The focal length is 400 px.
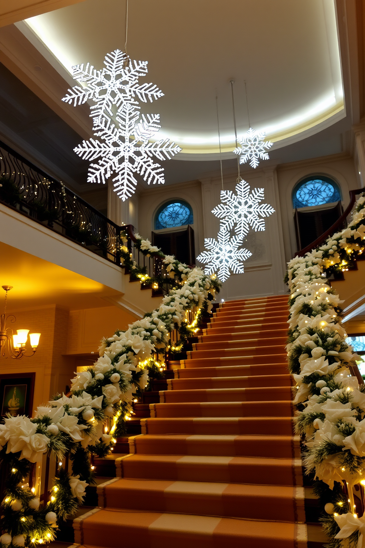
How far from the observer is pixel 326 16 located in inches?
319

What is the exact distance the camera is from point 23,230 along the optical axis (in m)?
6.23

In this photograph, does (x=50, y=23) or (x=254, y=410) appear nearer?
(x=254, y=410)

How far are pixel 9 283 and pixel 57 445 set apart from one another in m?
5.68

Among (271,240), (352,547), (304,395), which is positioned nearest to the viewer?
(352,547)

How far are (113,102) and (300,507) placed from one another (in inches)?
156

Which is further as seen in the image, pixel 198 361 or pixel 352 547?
pixel 198 361

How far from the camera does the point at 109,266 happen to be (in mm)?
8578

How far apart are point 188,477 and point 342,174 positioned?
35.5 feet

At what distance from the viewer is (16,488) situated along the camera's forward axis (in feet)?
8.52

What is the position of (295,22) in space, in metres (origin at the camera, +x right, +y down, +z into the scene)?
(2.34, -5.20, 8.25)

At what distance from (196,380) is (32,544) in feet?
9.28

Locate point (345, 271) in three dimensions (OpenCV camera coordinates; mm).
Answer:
(3034, -45, 7430)

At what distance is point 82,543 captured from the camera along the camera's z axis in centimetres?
299

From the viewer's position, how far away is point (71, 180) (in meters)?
12.9

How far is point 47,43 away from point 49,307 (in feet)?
18.9

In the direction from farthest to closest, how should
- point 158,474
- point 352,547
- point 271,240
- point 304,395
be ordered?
point 271,240, point 158,474, point 304,395, point 352,547

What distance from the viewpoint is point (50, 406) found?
3.22 m

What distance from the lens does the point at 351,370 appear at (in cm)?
347

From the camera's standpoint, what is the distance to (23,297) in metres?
8.83

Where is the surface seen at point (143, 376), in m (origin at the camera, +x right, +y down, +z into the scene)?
(-0.40, 1.07, 4.15)

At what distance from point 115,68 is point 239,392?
374 cm

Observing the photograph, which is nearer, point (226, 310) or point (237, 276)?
point (226, 310)
